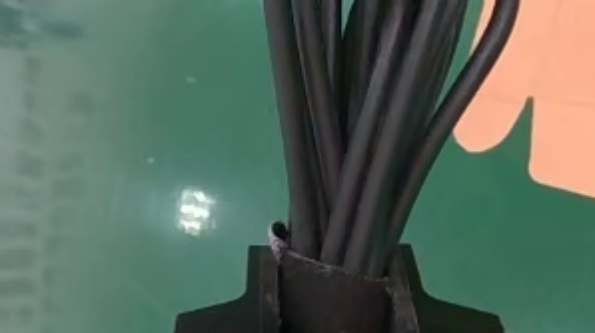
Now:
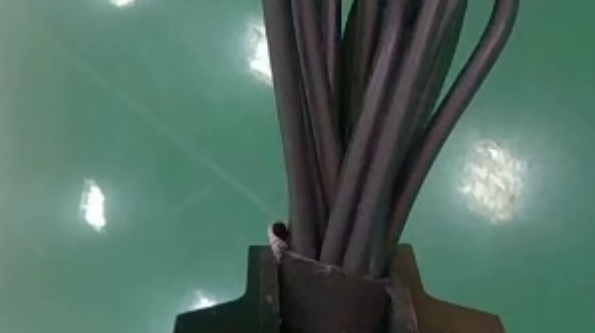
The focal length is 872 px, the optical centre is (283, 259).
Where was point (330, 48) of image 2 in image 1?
on the gripper
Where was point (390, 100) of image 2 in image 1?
on the gripper
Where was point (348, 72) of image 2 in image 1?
on the gripper
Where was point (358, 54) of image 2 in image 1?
on the gripper
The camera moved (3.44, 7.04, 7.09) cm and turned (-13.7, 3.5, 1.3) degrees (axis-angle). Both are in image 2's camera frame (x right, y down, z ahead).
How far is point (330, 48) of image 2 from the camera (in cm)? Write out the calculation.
Same point in image 1: it moves with the camera, so can't triangulate
Depth ≈ 14.8 cm
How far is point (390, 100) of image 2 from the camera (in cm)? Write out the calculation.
Same point in image 1: it moves with the camera, so can't triangulate
Depth ≈ 14.3 cm
